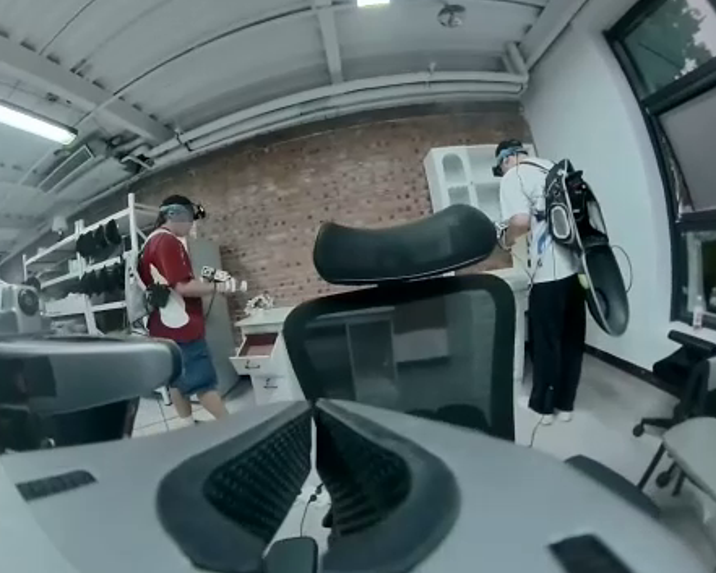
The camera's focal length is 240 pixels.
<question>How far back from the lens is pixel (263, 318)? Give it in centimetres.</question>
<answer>Roughly 177cm</answer>
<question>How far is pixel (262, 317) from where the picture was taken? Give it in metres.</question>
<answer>Roughly 1.80m</answer>
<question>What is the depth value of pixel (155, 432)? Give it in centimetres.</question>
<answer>Roughly 130cm</answer>
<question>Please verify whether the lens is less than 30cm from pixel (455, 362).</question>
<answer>No</answer>
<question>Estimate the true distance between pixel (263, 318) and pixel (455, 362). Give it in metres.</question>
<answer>Roughly 1.55m</answer>
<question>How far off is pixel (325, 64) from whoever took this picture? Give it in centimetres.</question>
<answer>Roughly 166cm</answer>
